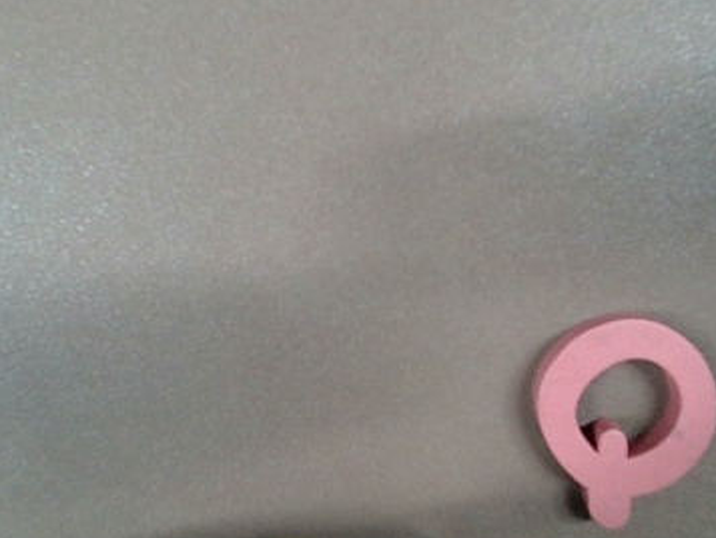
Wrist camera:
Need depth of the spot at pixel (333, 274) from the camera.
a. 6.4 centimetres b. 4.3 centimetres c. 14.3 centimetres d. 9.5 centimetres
c

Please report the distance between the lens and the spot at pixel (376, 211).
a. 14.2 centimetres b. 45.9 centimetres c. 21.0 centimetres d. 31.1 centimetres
a

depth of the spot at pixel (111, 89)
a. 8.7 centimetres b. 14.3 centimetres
b

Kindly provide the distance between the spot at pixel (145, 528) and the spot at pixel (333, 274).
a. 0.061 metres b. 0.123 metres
a

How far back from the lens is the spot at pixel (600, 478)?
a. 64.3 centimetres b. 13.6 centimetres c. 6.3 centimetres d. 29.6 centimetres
b

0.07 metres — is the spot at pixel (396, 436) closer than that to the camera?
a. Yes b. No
b

